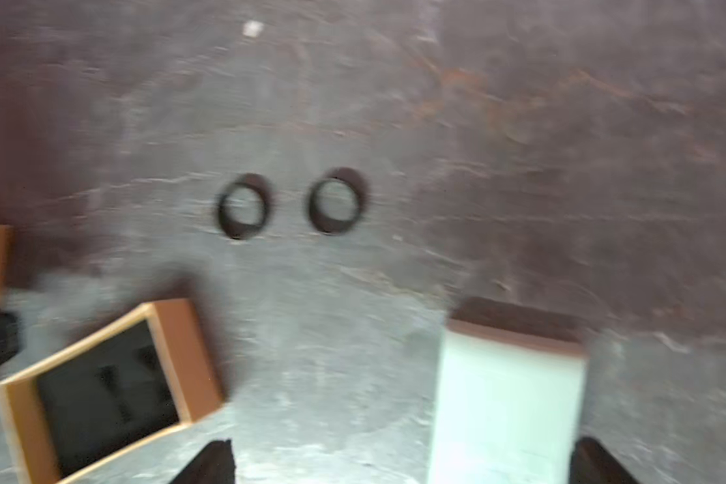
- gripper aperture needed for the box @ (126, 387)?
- ~48mm.
